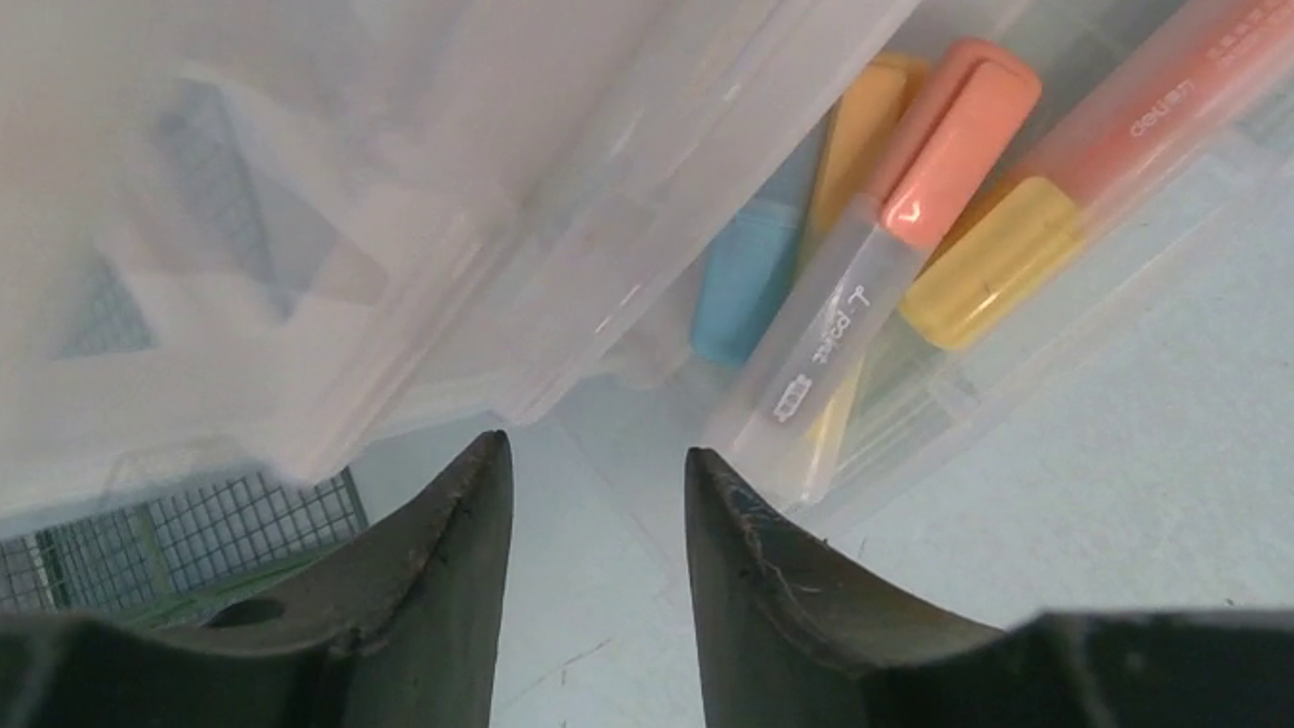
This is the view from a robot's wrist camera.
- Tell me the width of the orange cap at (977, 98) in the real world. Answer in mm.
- 22 mm.
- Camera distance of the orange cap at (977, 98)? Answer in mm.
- 177 mm.
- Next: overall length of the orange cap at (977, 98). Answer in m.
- 0.045 m.
